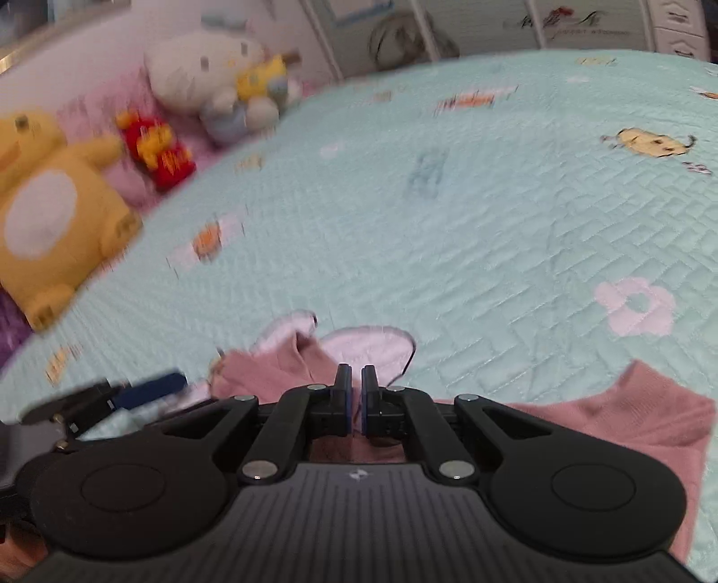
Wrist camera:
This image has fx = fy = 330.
Question: Let me check the distance from the surface at x=414, y=249 to the surface at x=389, y=315.
Answer: 6.5 centimeters.

Question: Distance of the surface at x=254, y=158 from camera < 100 centimeters? Return a boolean.
Answer: True

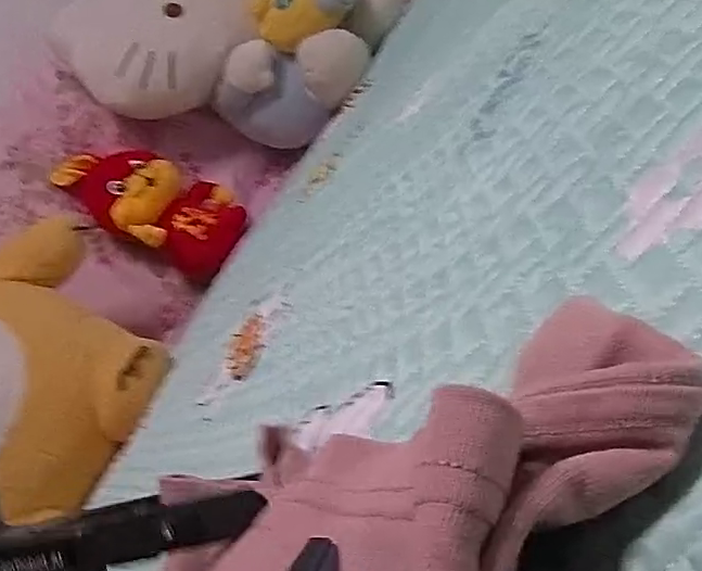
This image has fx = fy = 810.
Question: Let me check the distance from the surface at x=373, y=113 to the surface at x=8, y=116.
Answer: 87.7 centimeters.

Question: Distance of the surface at x=490, y=93 from camera < 30 centimeters? Return a boolean.
Answer: False

